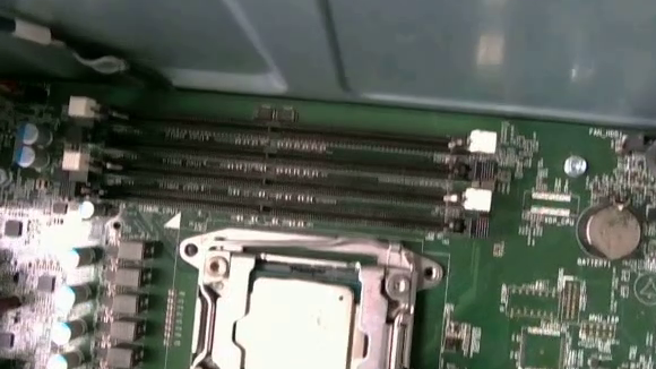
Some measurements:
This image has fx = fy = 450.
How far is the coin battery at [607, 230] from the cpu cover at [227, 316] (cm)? Going straight from the coin battery at [607, 230] to the cpu cover at [227, 316] covers 14.6 cm.
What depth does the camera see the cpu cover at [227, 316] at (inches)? The cpu cover at [227, 316] appears at a camera distance of 6.7 in.
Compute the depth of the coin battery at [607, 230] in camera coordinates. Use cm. From the lens, the coin battery at [607, 230] is about 16.6 cm away.
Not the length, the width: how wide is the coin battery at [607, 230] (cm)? The real-world width of the coin battery at [607, 230] is close to 2.3 cm.
